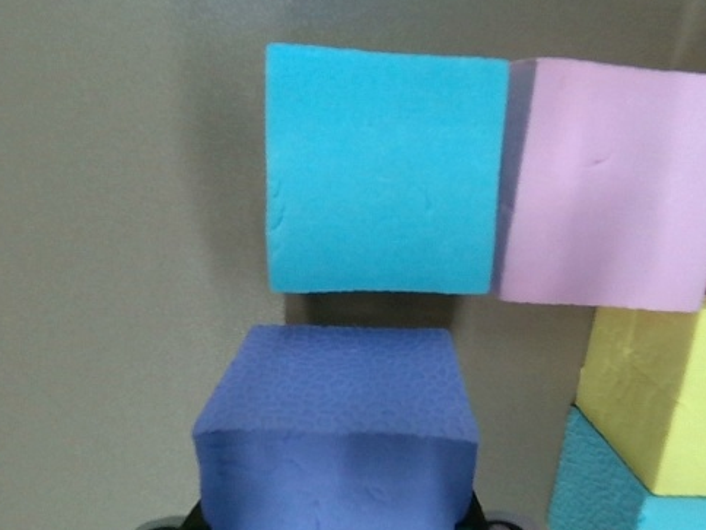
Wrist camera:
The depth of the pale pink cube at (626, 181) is 13.8 centimetres.
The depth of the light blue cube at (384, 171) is 13.6 centimetres.
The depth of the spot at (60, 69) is 18.5 centimetres.
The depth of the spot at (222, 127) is 19.2 centimetres.
